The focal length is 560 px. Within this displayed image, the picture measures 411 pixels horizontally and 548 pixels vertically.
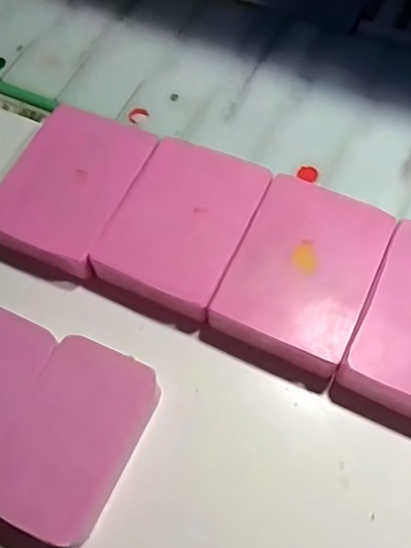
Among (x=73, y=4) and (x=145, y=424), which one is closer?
(x=145, y=424)

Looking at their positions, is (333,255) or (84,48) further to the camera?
(84,48)

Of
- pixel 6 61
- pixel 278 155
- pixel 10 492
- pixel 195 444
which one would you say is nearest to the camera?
pixel 10 492

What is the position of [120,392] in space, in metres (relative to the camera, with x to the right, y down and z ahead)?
(-0.034, 0.047, 0.223)

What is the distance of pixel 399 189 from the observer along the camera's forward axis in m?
0.27

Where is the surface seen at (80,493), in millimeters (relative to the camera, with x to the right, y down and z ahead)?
(-45, 79, 204)

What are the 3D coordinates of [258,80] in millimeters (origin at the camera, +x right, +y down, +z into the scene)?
(29, -106, 307)

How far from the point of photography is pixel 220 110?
297 millimetres

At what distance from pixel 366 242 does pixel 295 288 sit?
1.47 inches

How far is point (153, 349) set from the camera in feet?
0.81

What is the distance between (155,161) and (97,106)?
6.0 cm

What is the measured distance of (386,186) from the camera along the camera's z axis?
27.1 centimetres

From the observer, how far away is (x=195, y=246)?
0.815 ft

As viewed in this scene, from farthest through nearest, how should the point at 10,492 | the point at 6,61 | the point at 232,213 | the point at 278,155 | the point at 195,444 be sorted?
the point at 6,61, the point at 278,155, the point at 232,213, the point at 195,444, the point at 10,492

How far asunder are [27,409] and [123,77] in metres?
0.19

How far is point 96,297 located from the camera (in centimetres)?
26.0

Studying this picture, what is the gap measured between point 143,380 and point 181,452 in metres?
0.03

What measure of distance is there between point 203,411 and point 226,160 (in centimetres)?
11.6

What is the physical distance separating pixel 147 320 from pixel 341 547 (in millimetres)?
119

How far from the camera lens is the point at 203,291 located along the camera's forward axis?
239mm

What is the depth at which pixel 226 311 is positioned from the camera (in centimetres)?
23.6

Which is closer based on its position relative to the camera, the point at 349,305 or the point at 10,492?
the point at 10,492

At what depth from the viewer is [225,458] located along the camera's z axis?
22.7 centimetres
